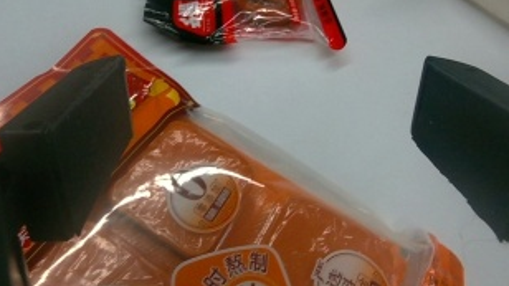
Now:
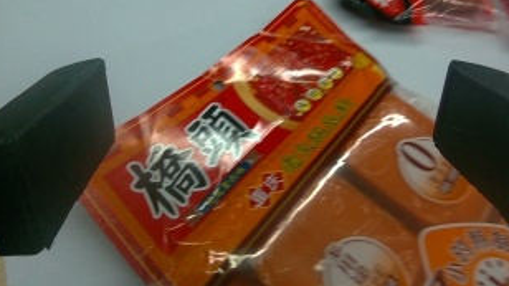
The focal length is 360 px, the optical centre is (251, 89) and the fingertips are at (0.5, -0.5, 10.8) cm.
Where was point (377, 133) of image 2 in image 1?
[151, 165]
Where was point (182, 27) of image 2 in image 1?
out of view
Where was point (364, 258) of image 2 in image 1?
out of view
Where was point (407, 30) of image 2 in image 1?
[224, 48]
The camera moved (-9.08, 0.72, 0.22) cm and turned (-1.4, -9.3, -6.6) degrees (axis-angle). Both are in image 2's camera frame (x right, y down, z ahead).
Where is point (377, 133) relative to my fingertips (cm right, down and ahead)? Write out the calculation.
Same point in image 1: (151, 165)
Lens distortion: small
Corrected for the turn = (151, 165) rotated by (1.4, 9.3, 6.6) degrees = (205, 145)
Disparity in x = 205 - 377 = -172 px
Pixels from centre = 205 - 251 = -46 px
Depth = (focal length × move right - pixels from centre × move ahead) / disparity = (360 × (-9.08) - (-46) × 0.22) / (-172) = (-3268.8 - (-10.12)) / (-172) = -3258.68 / (-172) = 18.9 cm
Right of the camera = (x - centre x) × depth / focal length = (377 - 251) × 18.9 / 360 = 6.6 cm
Down from the camera = (y - centre y) × depth / focal length = (133 - 89) × 18.9 / 360 = 2.3 cm
From the fingertips = (right, down, depth) - fingertips = (6.6, 2.3, 18.9) - (0.5, -0.5, 10.8) = (6.1, 2.8, 8.1) cm
Would closing now pinch that exact spot? no
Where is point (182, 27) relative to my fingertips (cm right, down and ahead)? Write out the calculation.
Same point in image 1: out of view, so can't triangulate
Estimated depth ≈ 24.3 cm
Right of the camera = (x - centre x) × depth / focal length = (182 - 251) × 24.3 / 360 = -4.7 cm
Down from the camera = (y - centre y) × depth / focal length = (27 - 89) × 24.3 / 360 = -4.2 cm
From the fingertips = (right, down, depth) - fingertips = (-4.7, -4.2, 24.3) - (0.5, -0.5, 10.8) = (-5.2, -3.7, 13.5) cm
Would closing now pinch that exact spot? no
